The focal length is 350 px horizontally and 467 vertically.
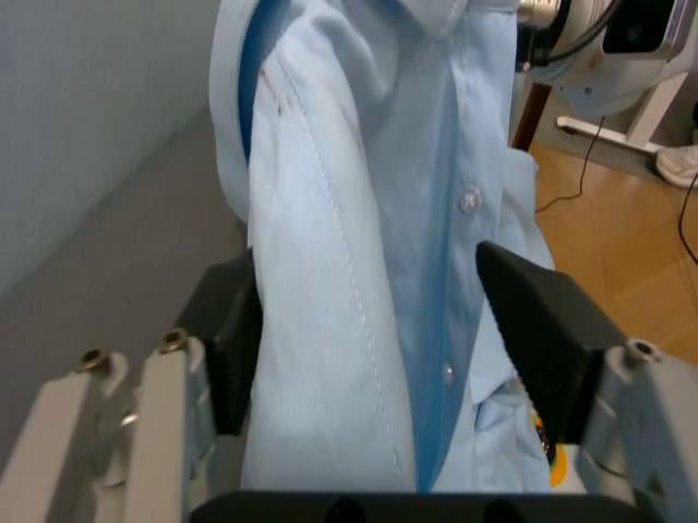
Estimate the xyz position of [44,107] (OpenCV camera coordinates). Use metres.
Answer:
(-0.387, -0.151, 0.449)

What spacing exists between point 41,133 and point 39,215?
0.267ft

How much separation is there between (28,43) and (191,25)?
26.3 centimetres

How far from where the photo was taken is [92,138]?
51.3 cm

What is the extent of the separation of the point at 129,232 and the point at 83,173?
0.12 meters

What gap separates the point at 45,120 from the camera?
45.3cm

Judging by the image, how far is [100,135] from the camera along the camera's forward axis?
20.62 inches

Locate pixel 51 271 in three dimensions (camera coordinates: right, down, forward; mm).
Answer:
(-365, 7, 434)

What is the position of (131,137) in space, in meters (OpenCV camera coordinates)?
(-0.348, -0.153, 0.568)

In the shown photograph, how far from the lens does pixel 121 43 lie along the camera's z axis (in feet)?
1.71

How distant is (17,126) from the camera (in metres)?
0.43

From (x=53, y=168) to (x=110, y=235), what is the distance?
106 mm

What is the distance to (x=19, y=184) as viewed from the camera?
44.3cm

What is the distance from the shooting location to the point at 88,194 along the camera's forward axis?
52.5cm

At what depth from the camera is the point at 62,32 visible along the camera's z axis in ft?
1.48

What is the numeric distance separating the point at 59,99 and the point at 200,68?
258mm

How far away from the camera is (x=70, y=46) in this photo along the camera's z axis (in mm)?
461
